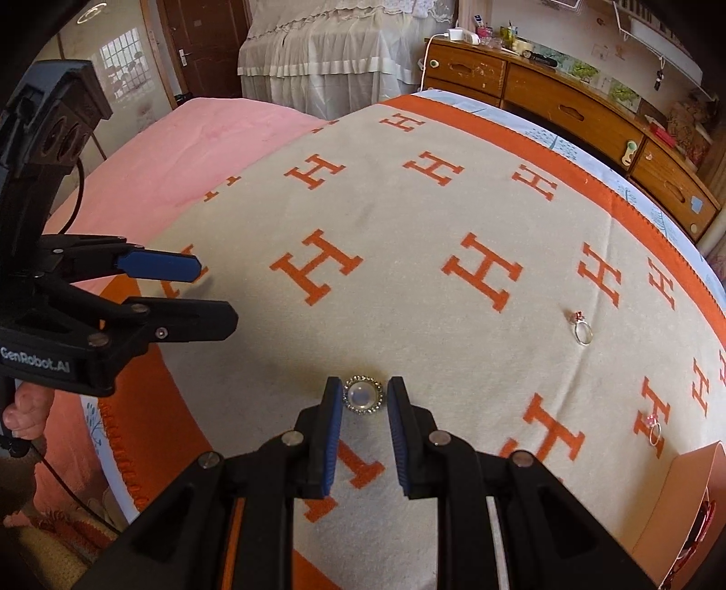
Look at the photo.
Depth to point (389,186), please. 212 millimetres from the camera.
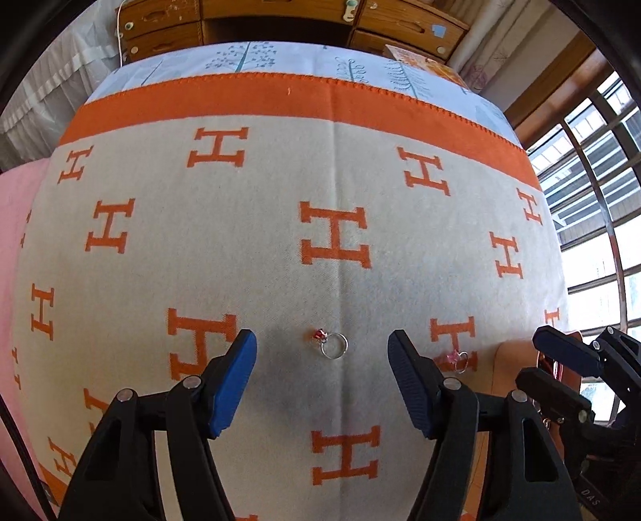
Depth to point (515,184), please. 221 millimetres from the camera.
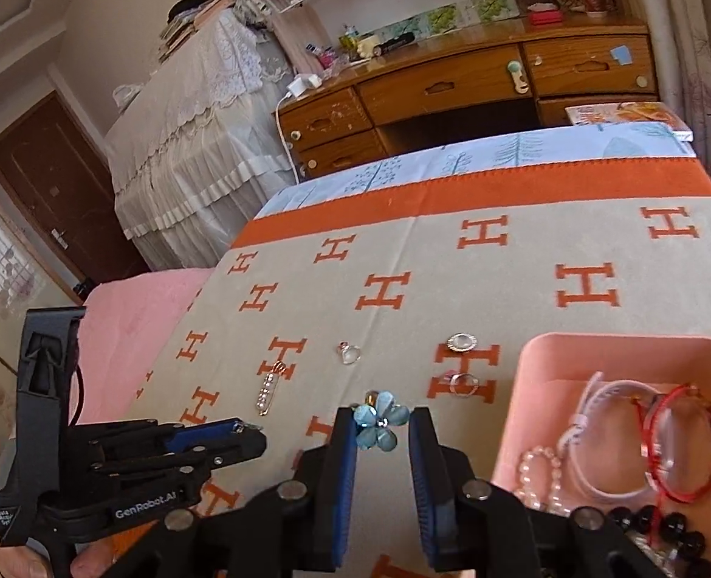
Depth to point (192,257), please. 1863 millimetres from the camera.
